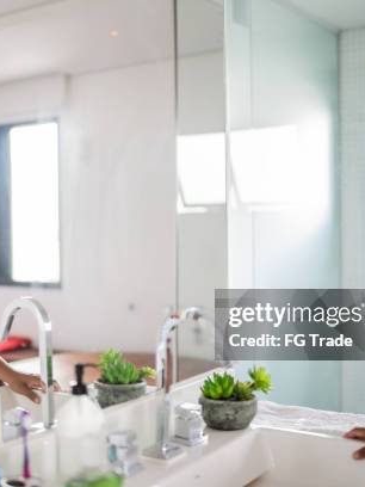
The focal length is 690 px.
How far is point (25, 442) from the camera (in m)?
1.173
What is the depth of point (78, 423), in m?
1.322
